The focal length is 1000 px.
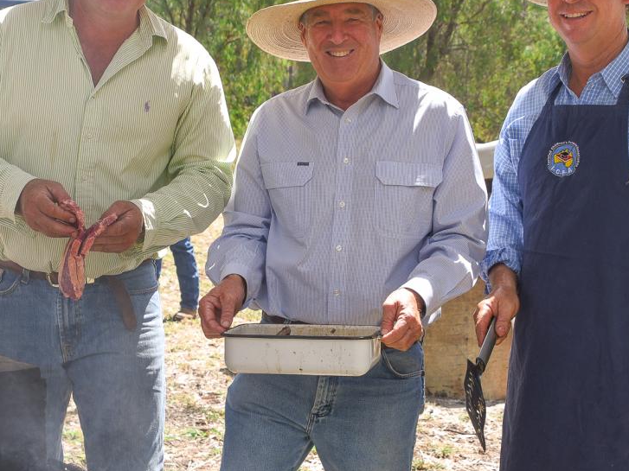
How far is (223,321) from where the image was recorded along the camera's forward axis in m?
2.69

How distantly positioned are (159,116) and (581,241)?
4.16ft

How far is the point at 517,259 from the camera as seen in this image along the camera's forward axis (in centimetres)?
288

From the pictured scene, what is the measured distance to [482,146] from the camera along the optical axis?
6297 millimetres

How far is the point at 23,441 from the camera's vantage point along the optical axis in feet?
8.45

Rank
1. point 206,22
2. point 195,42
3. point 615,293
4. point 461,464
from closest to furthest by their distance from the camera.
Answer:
point 615,293
point 195,42
point 461,464
point 206,22

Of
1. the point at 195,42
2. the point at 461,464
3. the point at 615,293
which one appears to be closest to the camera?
the point at 615,293

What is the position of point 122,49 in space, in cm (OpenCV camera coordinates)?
(-57, -56, 298)

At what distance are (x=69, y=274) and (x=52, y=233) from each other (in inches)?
4.7

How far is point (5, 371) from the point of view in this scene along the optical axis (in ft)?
8.20

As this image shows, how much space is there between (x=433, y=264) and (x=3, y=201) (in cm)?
117

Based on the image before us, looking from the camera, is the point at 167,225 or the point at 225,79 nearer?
the point at 167,225

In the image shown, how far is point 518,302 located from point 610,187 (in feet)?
1.36

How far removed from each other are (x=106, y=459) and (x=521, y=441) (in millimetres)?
1219

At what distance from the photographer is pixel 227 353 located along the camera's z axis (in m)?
2.47

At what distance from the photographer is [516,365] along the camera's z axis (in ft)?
9.42

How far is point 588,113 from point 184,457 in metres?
3.24

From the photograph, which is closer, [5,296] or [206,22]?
[5,296]

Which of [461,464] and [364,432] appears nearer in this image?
[364,432]

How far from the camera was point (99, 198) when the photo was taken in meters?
2.92

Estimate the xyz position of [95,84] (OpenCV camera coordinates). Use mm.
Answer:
(-647, -448, 2955)

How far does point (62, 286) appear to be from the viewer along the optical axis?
272 centimetres

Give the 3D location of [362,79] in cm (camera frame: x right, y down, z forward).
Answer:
(14, -45, 287)
